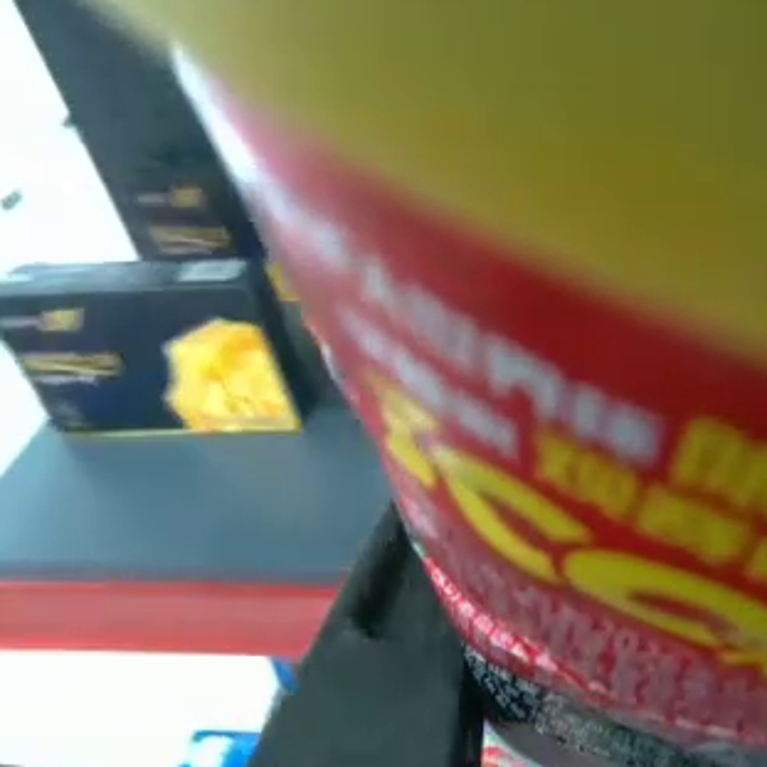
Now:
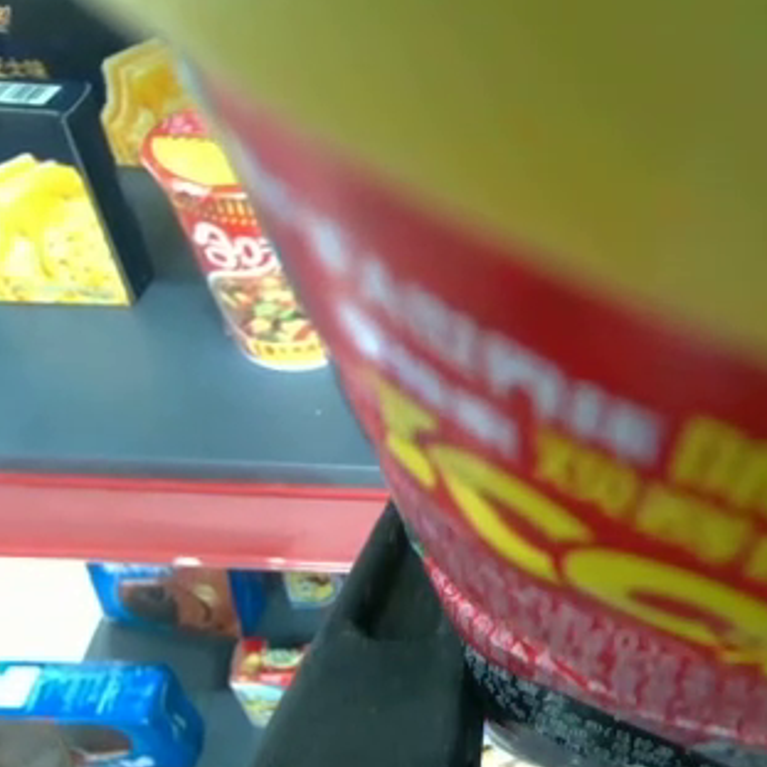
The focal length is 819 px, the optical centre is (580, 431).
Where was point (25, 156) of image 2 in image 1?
[218, 319]
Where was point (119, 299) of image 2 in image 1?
[291, 426]
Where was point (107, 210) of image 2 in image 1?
[281, 356]
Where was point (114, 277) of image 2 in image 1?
[287, 408]
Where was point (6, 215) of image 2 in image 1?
[201, 366]
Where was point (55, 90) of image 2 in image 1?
[242, 265]
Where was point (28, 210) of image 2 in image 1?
[218, 360]
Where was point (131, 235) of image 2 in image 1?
[299, 374]
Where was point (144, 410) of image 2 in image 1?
[310, 523]
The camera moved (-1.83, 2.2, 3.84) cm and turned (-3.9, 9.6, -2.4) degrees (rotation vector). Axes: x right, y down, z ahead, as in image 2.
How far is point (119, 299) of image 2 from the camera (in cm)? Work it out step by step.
In image 1: (291, 426)
Lens distortion: small
With the camera's turn undone = (291, 426) rotated by (3.9, -9.6, 2.4) degrees = (126, 351)
Disparity in y = 351 - 299 = 52 px
Pixels from centre = 351 - 431 = -80 px
Depth = (focal length · move down - pixels from centre · move ahead) / disparity = (819 · 2.2 - (-80) · 3.84) / 52 = (1801.8 - (-307.2)) / 52 = 2109 / 52 = 40.6 cm
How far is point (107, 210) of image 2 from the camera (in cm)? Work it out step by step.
In image 1: (281, 356)
Lens distortion: small
With the camera's turn undone = (281, 356) rotated by (3.9, -9.6, 2.4) degrees = (115, 274)
Disparity in y = 274 - 210 = 64 px
Pixels from centre = 274 - 431 = -157 px
Depth = (focal length · move down - pixels from centre · move ahead) / disparity = (819 · 2.2 - (-157) · 3.84) / 64 = (1801.8 - (-602.88)) / 64 = 2404.68 / 64 = 37.6 cm
